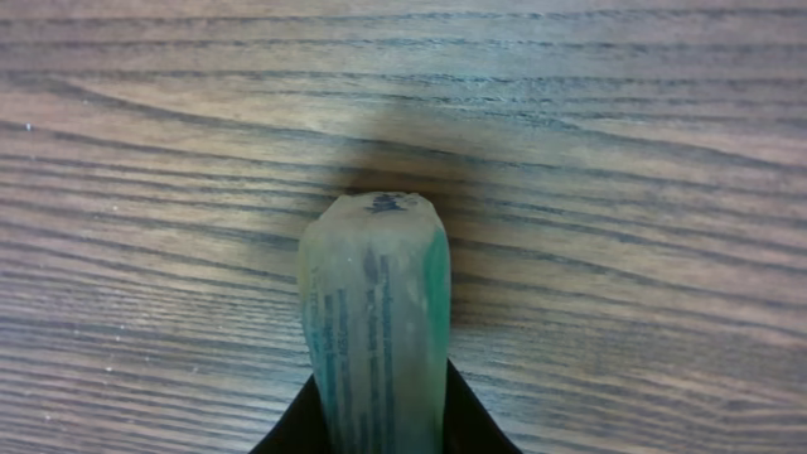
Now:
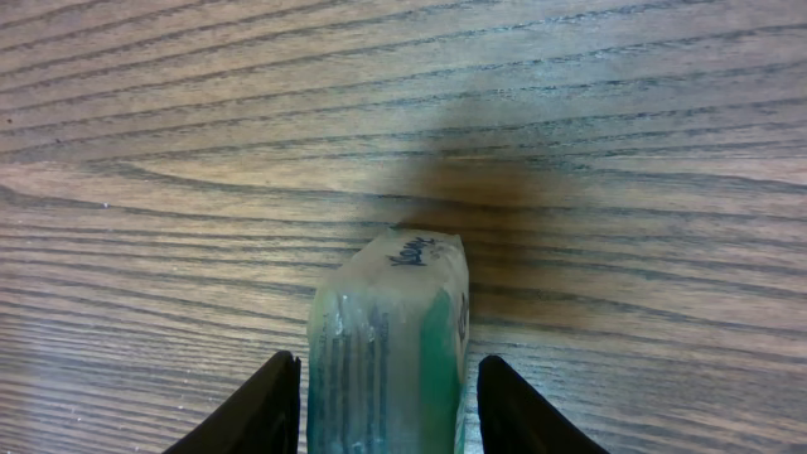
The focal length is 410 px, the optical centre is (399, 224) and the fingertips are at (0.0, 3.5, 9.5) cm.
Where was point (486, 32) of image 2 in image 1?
out of view
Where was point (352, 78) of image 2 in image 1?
[343, 10]
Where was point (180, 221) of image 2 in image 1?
[126, 152]
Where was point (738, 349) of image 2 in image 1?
[693, 312]
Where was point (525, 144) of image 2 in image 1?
[516, 98]
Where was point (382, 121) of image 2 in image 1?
[372, 60]
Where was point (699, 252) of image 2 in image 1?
[669, 218]
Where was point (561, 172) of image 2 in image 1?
[550, 130]
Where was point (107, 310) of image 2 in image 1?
[22, 254]
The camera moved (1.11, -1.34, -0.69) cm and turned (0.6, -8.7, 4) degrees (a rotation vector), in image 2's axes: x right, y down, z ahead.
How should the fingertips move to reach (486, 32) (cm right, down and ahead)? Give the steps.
Match in image 1: out of view, so can't triangulate
Depth ≈ 10.7 cm
Right of the camera = (x - centre x) * depth / focal length = (486 - 399) * 10.7 / 410 = 2.3 cm
Down from the camera = (y - centre y) * depth / focal length = (32 - 224) * 10.7 / 410 = -5.0 cm
Offset = (right, down, depth) - fingertips = (2.3, -5.0, 10.7) - (0.0, 3.5, 9.5) = (2.3, -8.5, 1.2) cm
Would closing now pinch that exact spot? no
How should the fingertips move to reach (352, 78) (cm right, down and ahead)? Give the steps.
Match in image 1: (343, 10)
Lens distortion: small
Corrected for the turn = (343, 10) rotated by (-0.6, 8.7, -4) degrees = (391, 20)
Parallax in y = 20 - 78 = -58 px
Pixels from centre = 20 - 224 = -204 px
Depth = (focal length * move down - pixels from centre * move ahead) / parallax = (410 * (-1.34) - (-204) * (-0.69)) / (-58) = (-549.4 - 140.76) / (-58) = -690.16 / (-58) = 11.9 cm
Right of the camera = (x - centre x) * depth / focal length = (352 - 399) * 11.9 / 410 = -1.4 cm
Down from the camera = (y - centre y) * depth / focal length = (78 - 224) * 11.9 / 410 = -4.2 cm
Offset = (right, down, depth) - fingertips = (-1.4, -4.2, 11.9) - (0.0, 3.5, 9.5) = (-1.4, -7.7, 2.4) cm
Would closing now pinch that exact spot? no
